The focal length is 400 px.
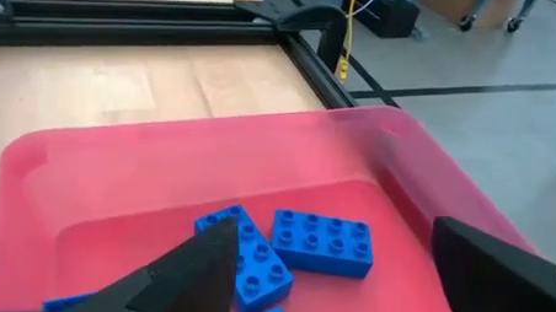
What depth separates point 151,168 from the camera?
0.794ft

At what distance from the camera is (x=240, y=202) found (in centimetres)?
28.1

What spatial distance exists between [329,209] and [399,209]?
0.178ft

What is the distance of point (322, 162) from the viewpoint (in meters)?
0.29

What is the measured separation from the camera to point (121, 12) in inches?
17.18

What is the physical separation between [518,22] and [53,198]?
3943mm

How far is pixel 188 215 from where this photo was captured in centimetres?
26.4

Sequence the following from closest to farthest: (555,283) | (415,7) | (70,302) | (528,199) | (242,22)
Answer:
(555,283), (70,302), (242,22), (528,199), (415,7)

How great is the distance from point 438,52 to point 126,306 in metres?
2.96

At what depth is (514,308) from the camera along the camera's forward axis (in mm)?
69

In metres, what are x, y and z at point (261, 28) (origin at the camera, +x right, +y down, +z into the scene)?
(-0.018, -0.145, 0.458)

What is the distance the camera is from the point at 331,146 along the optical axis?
0.29 meters

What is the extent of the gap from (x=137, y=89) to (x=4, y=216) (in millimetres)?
204

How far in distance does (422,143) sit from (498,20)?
3639mm

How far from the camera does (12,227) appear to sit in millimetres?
184

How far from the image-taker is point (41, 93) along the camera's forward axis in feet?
1.10

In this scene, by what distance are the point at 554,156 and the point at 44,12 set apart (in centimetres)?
226.6

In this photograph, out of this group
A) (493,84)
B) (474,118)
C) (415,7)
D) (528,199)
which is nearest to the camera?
(528,199)

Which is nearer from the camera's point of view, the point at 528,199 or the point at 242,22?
the point at 242,22

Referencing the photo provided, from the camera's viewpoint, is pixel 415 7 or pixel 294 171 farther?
pixel 415 7

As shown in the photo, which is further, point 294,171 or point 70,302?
point 294,171

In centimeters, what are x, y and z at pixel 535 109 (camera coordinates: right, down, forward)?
(154.7, -27.7, 230.7)

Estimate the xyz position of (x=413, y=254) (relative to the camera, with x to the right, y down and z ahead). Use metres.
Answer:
(0.094, 0.069, 0.270)
